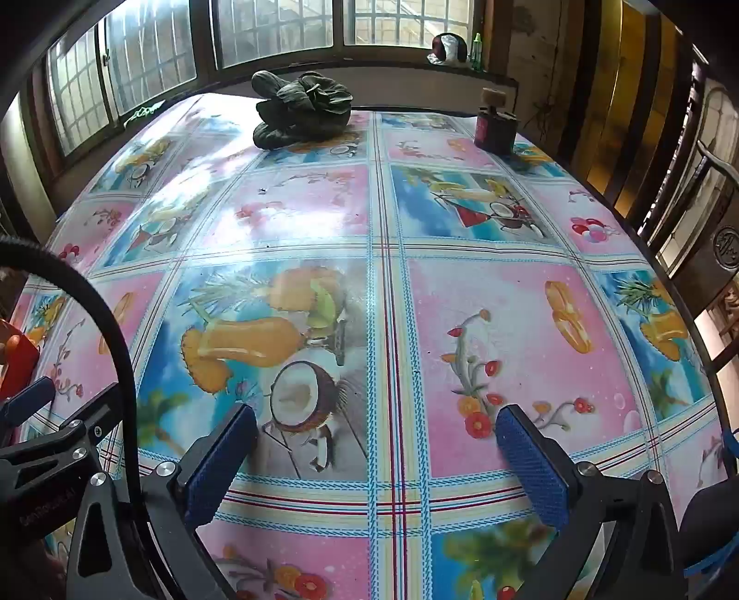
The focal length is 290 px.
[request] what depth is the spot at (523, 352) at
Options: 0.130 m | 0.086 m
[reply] 0.130 m
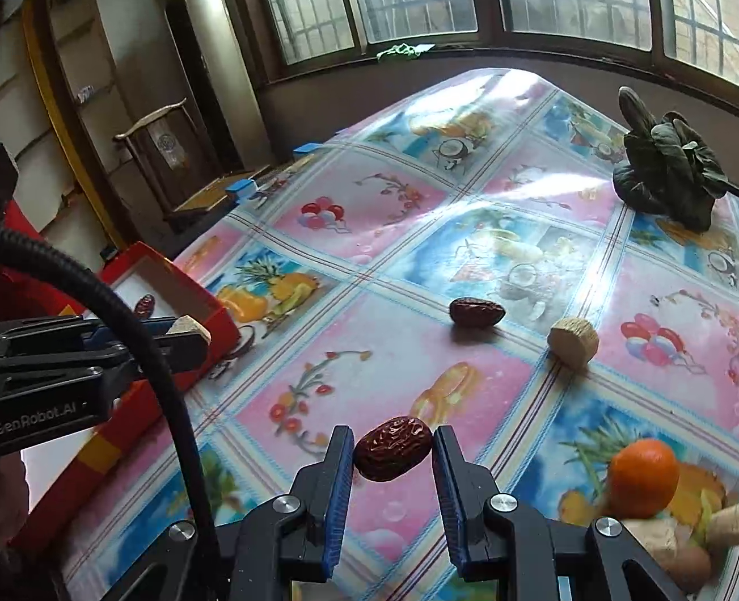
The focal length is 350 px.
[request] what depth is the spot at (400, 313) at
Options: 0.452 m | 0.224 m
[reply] 0.224 m
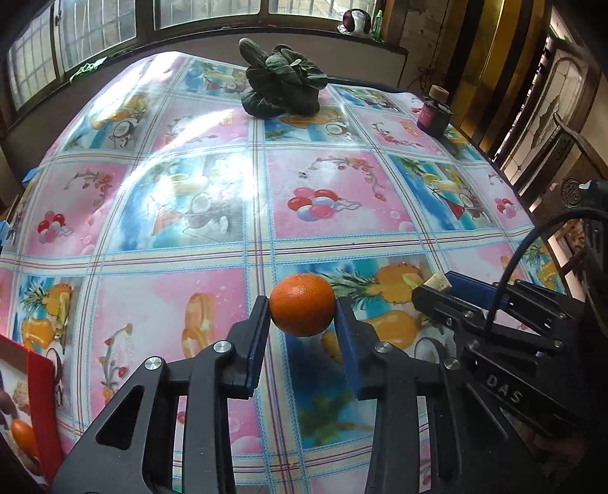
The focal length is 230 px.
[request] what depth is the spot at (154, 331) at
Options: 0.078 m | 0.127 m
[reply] 0.127 m
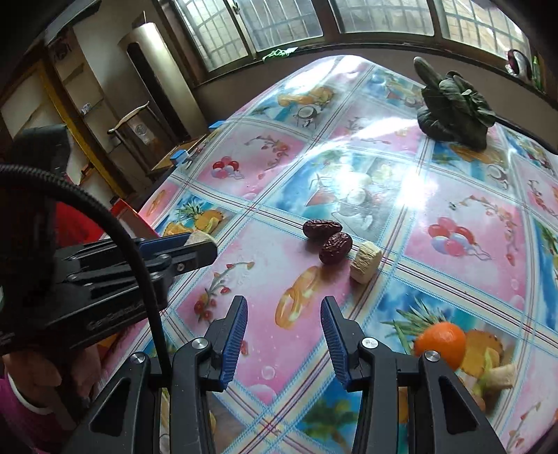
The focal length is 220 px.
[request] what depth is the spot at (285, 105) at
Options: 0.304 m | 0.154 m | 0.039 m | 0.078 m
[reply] 0.304 m
